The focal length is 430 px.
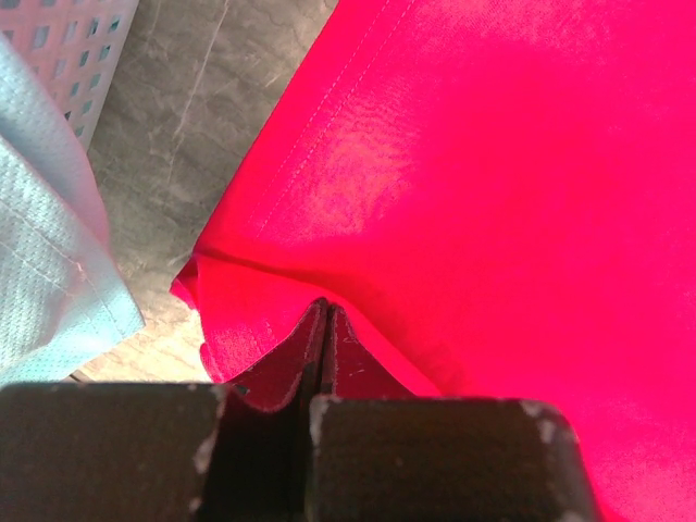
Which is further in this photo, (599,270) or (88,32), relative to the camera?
(599,270)

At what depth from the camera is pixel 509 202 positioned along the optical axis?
0.520 ft

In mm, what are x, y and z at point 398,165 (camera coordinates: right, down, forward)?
(19, -37, 159)

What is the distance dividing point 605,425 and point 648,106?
133 millimetres

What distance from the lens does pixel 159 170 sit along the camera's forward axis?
17.8 cm

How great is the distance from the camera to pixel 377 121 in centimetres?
15.4

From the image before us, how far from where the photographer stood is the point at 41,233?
83 millimetres

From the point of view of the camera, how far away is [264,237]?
176 mm

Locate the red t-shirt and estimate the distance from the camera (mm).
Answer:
(456, 163), 156 mm

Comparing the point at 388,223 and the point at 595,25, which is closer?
the point at 595,25

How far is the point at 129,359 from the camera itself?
0.23 m

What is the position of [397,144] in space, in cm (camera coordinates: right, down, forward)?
(1.9, -4.4, 15.6)

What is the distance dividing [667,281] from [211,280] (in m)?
0.18

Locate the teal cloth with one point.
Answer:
(42, 249)

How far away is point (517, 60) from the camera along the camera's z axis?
0.449ft

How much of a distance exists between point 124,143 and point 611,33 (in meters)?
0.18

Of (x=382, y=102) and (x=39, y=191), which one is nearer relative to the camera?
(x=39, y=191)

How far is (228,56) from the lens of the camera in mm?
154

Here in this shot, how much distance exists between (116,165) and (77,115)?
0.04m
